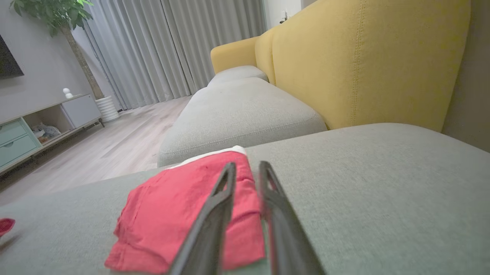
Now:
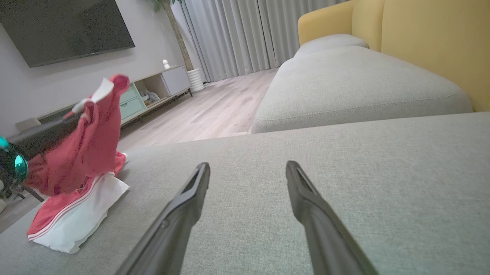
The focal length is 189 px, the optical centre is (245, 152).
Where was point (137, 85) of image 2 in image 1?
[27, 119]
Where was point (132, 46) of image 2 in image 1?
[20, 74]
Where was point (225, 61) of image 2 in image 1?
[142, 88]
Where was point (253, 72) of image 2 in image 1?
[174, 98]
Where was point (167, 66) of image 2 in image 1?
[69, 95]
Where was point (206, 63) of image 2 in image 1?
[120, 90]
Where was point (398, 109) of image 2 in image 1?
[274, 133]
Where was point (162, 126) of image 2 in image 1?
[64, 165]
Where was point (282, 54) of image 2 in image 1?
[201, 81]
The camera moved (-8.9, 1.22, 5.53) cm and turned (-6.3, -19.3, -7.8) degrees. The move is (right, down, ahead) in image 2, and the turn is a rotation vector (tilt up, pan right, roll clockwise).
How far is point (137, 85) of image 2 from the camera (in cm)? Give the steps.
In image 1: (27, 119)
Lens distortion: too large to triangulate
Depth by eye ≈ 245.5 cm
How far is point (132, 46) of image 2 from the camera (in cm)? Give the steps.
In image 1: (20, 74)
Lens distortion: too large to triangulate
Depth by eye ≈ 234.7 cm
